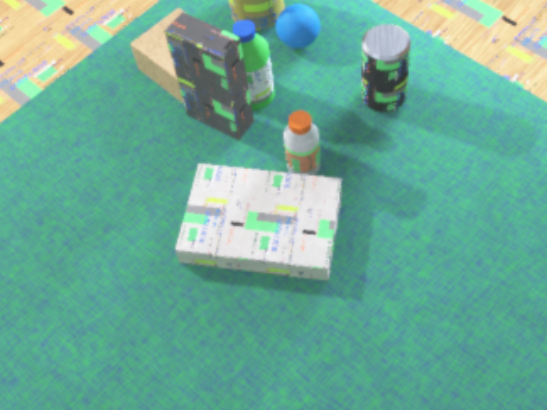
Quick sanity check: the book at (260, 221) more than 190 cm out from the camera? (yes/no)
No
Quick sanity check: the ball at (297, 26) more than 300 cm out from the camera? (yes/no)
No
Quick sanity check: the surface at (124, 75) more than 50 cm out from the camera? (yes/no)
Yes
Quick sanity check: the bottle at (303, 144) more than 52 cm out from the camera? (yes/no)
Yes
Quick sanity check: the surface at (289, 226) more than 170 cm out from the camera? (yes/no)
No
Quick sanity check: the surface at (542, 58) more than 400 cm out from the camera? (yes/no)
No
